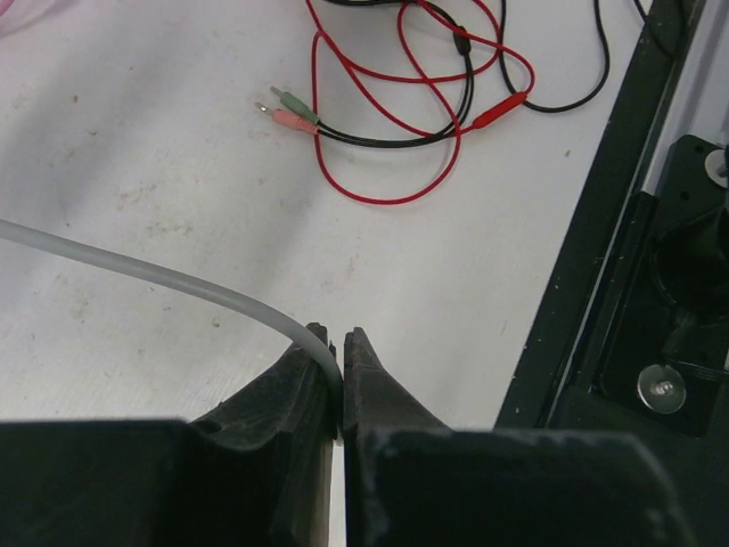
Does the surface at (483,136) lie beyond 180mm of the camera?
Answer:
Yes.
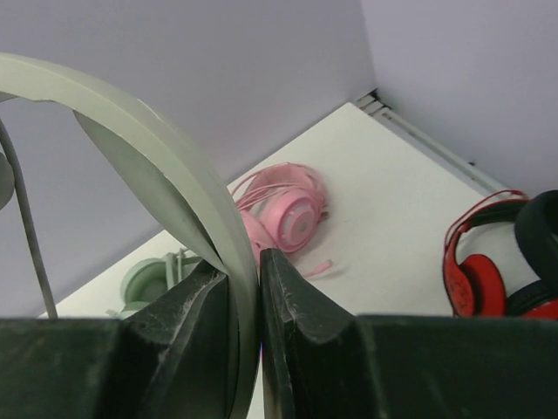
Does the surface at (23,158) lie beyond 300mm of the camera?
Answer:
Yes.
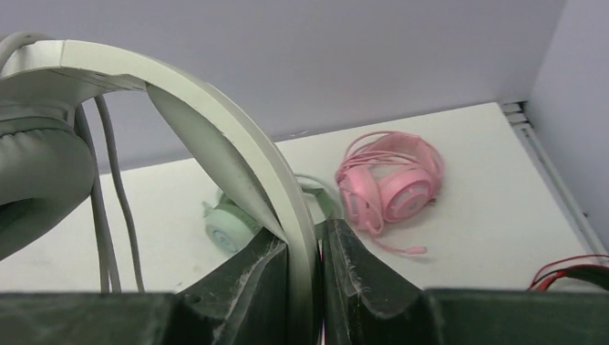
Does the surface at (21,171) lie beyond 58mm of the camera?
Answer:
Yes.
